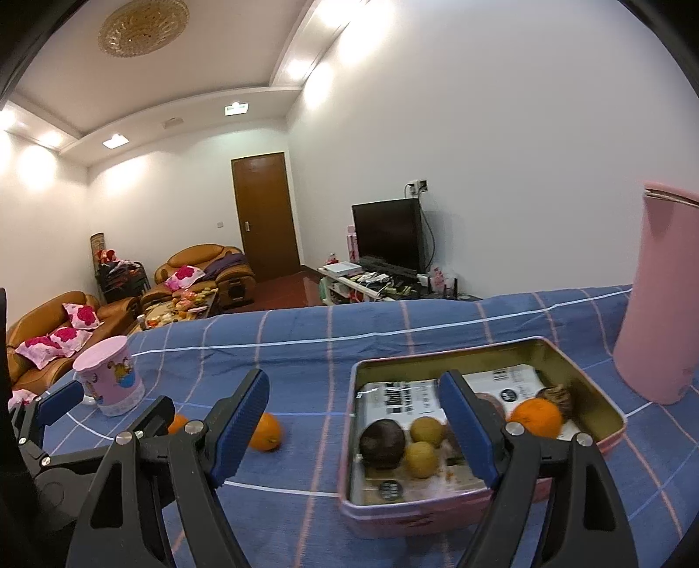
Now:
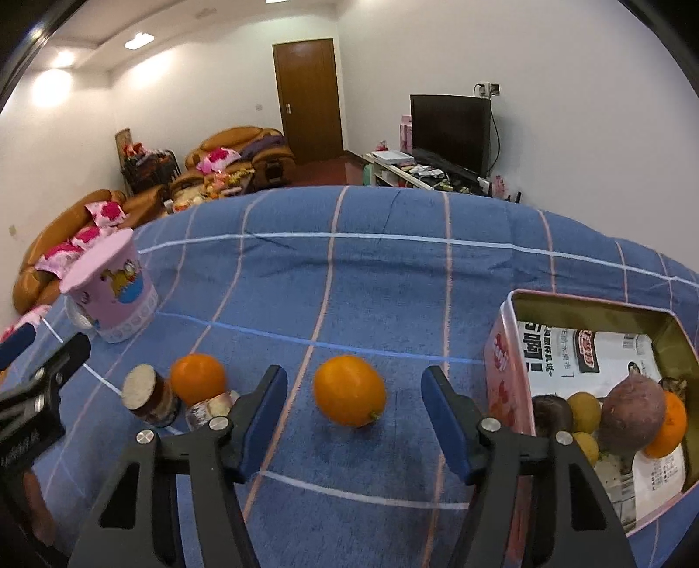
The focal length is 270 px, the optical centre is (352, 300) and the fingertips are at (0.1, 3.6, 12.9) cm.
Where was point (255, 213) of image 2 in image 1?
[210, 332]
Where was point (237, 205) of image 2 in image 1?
[199, 326]
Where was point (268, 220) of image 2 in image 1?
[218, 337]
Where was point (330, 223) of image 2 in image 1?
[256, 338]
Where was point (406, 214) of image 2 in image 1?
[302, 326]
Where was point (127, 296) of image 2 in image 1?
[125, 382]
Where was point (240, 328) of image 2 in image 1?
[202, 405]
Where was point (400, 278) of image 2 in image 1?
[300, 368]
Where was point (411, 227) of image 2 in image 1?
[306, 334]
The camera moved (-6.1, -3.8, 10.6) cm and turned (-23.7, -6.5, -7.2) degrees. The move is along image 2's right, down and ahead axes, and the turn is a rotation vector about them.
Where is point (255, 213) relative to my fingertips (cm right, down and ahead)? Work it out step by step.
In image 1: (210, 332)
Lens distortion: too large to triangulate
Depth by eye: about 23.4 cm
Right of the camera: about -9.2 cm
Down from the camera: about -8.3 cm
Offset = (right, down, depth) - fingertips = (-9.2, -8.3, 23.4) - (0.1, 3.6, 12.9) = (-9.3, -11.9, 10.5) cm
Between the fingers? no
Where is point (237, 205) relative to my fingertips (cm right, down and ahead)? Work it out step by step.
In image 1: (199, 326)
Lens distortion: too large to triangulate
Depth by eye: about 24.5 cm
Right of the camera: about -11.7 cm
Down from the camera: about -9.8 cm
Offset = (right, down, depth) - fingertips = (-11.7, -9.8, 24.5) - (0.1, 3.6, 12.9) = (-11.8, -13.4, 11.6) cm
Between the fingers? no
